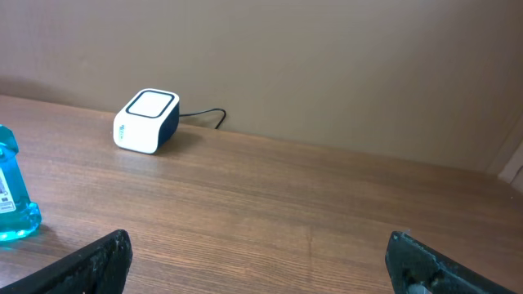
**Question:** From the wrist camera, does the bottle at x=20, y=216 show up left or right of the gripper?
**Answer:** left

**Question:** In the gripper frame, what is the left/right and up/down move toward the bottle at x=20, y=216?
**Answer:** left by 260 millimeters and down by 117 millimeters

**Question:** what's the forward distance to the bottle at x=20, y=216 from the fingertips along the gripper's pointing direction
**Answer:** 154 millimeters

